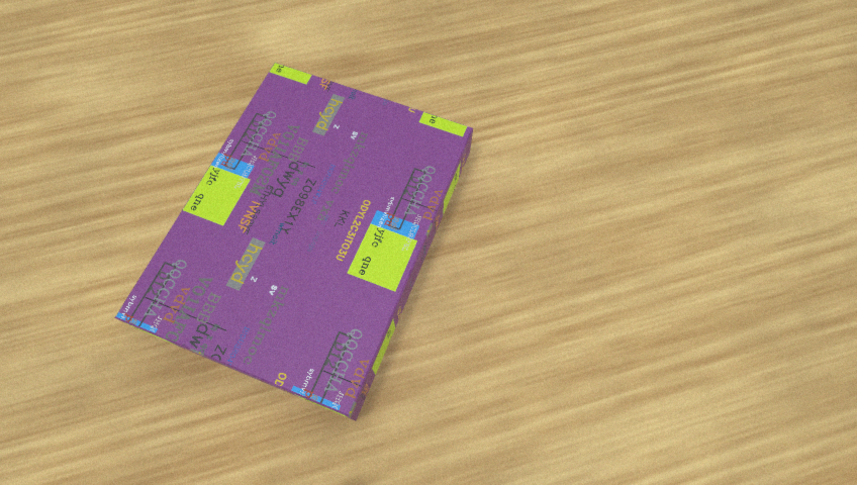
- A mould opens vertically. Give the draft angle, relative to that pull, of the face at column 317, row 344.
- 90°
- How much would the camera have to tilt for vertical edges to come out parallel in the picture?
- 68°
